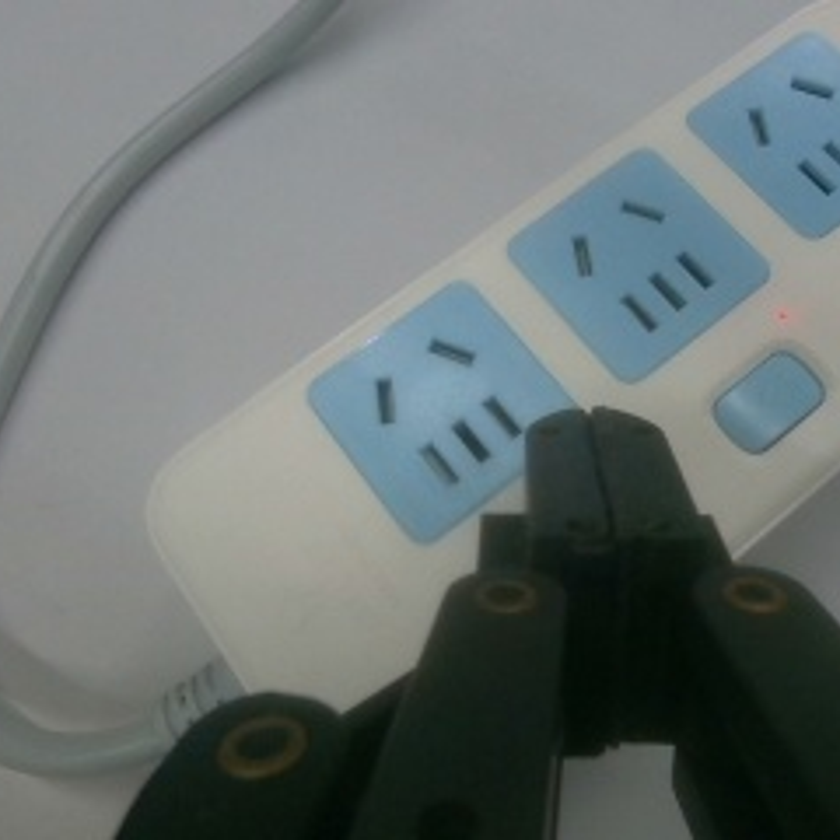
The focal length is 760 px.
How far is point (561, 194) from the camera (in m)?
0.136
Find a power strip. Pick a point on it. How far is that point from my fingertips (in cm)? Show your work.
Where the fingertips would meet: pixel (579, 478), depth ≈ 11.2 cm
Power strip: pixel (621, 330), depth ≈ 12.7 cm
Forward = object depth - fingertip depth = 12.7 - 11.2 = 1.5 cm
Right of the fingertips ≈ 0.8 cm
Down from the fingertips ≈ -2.3 cm
Distance = √(forward² + right² + down²) = √(1.5² + 0.8² + (-2.3)²) = 2.9 cm
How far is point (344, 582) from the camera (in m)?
0.116
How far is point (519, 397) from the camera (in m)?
0.124
